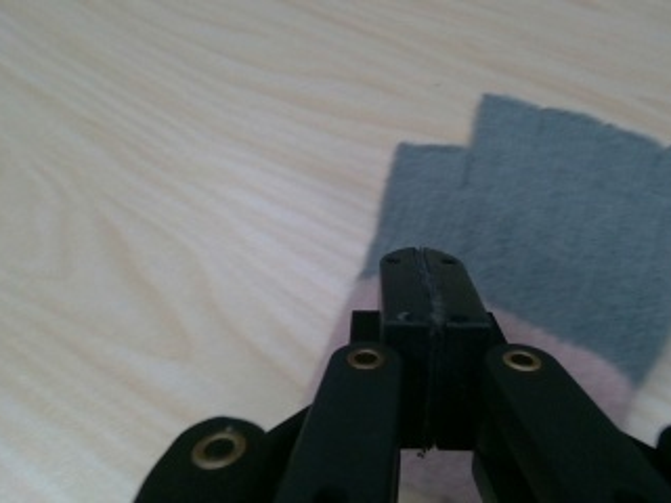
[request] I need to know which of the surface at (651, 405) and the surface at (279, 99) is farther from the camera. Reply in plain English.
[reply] Farther: the surface at (279, 99)
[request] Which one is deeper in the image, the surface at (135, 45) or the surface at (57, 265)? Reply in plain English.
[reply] the surface at (135, 45)
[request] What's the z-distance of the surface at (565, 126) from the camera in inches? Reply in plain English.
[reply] 6.8 in, roughly.
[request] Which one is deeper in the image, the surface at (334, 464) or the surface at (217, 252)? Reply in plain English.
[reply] The surface at (217, 252) is farther.
